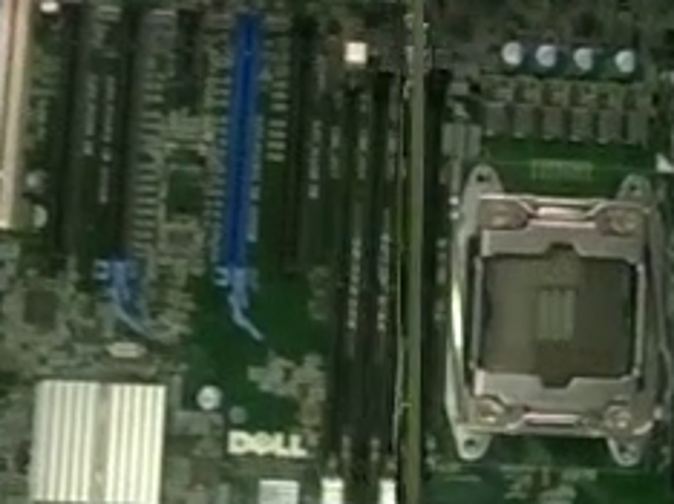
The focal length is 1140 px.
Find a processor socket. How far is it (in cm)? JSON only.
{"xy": [557, 275], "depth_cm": 40.6}
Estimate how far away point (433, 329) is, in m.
0.404
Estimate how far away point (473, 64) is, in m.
0.416
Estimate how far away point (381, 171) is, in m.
0.409
